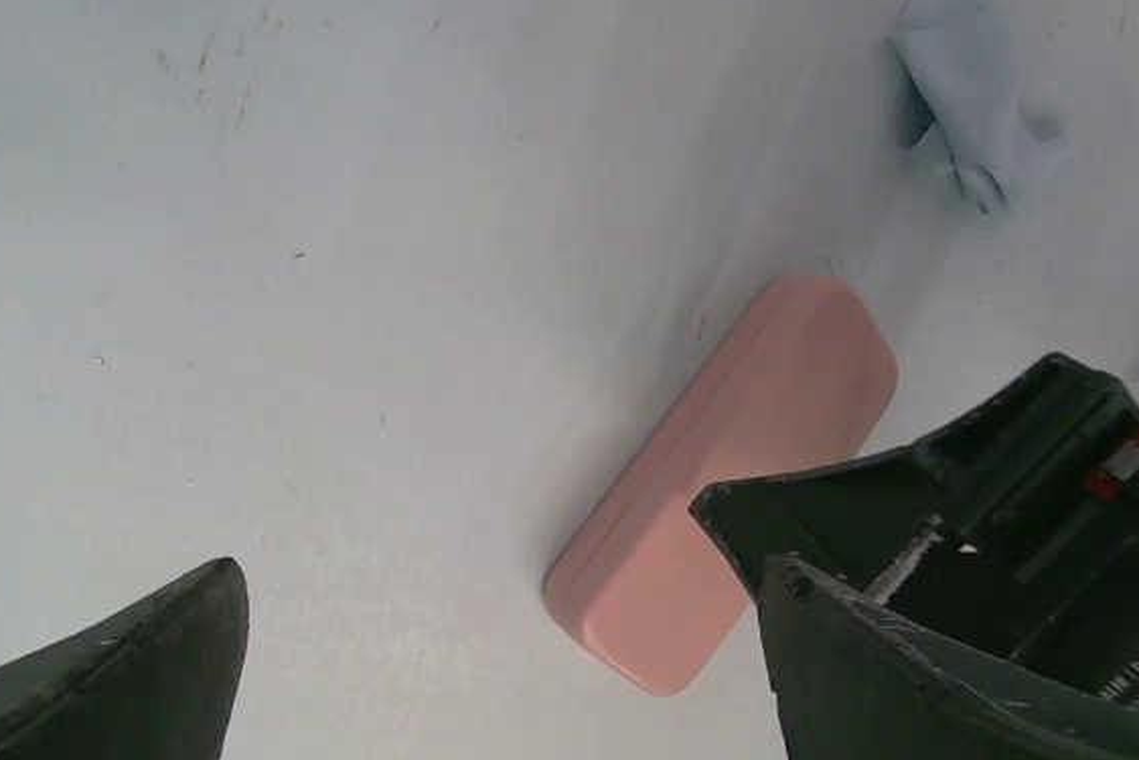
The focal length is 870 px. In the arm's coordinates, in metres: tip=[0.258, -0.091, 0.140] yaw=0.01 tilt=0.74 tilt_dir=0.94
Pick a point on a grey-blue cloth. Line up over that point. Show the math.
Grey-blue cloth: at (981, 140)
Spot straight below the gripper: (291, 415)
Offset right in the picture ≈ 0.273 m
Offset up in the picture ≈ 0.082 m
Picture right, in the arm's axes = (cos(yaw), sin(yaw)) = (cos(0.01), sin(0.01)) = (1.000, 0.010)
Picture up, in the arm's axes = (-sin(yaw), cos(yaw)) = (-0.010, 1.000)
Move = offset right × picture right + offset up × picture up = 0.273 × (1.000, 0.010) + 0.082 × (-0.010, 1.000) = (0.272, 0.085) m
New position = tip + move = (0.258, -0.091) + (0.272, 0.085) = (0.530, -0.006) m
Distance to move = √(0.272² + 0.085²) = 0.285 m
Lined up to begin with (within 0.02 m)? 0.285 ≥ 0.02, so no
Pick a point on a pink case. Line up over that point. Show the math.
Pink case: at (777, 410)
Spot straight below the gripper: (291, 415)
Offset right in the picture ≈ 0.167 m
Offset up in the picture ≈ -0.012 m
Picture right, in the arm's axes = (cos(yaw), sin(yaw)) = (cos(0.01), sin(0.01)) = (1.000, 0.010)
Picture up, in the arm's axes = (-sin(yaw), cos(yaw)) = (-0.010, 1.000)
Move = offset right × picture right + offset up × picture up = 0.167 × (1.000, 0.010) + (-0.012) × (-0.010, 1.000) = (0.167, -0.010) m
New position = tip + move = (0.258, -0.091) + (0.167, -0.010) = (0.425, -0.101) m
Distance to move = √(0.167² + (-0.010)²) = 0.167 m
Lined up to begin with (within 0.02 m)? 0.167 ≥ 0.02, so no
